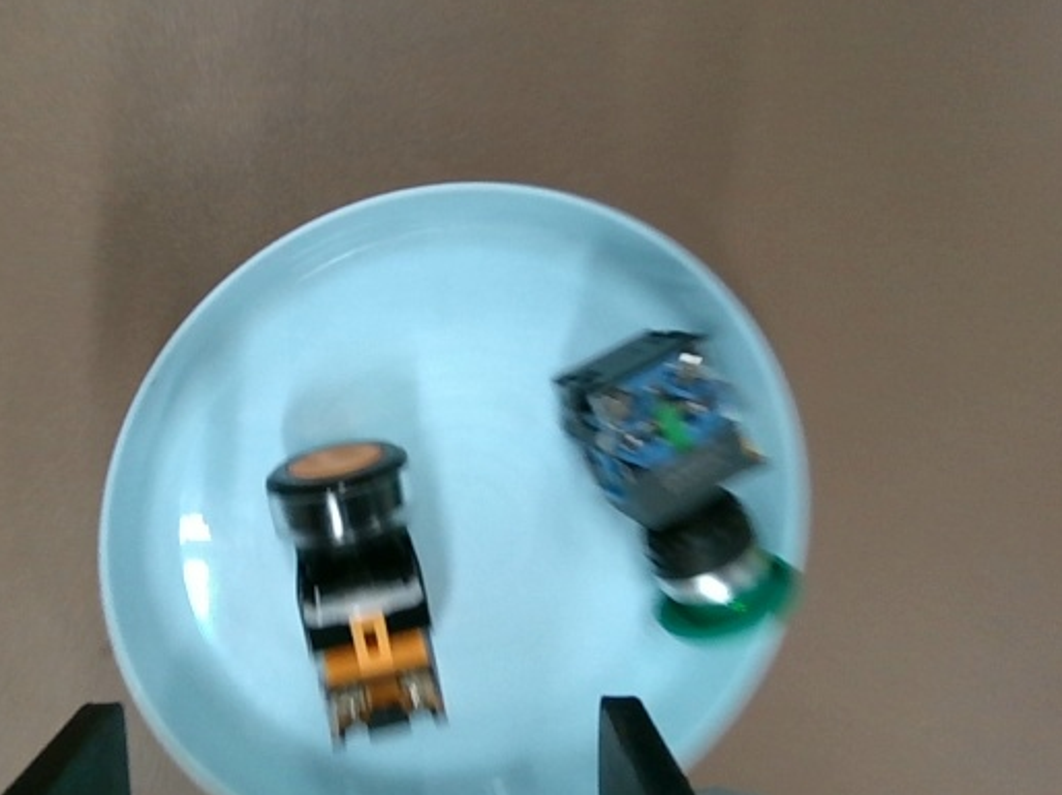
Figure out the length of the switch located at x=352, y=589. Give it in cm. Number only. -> 7.1
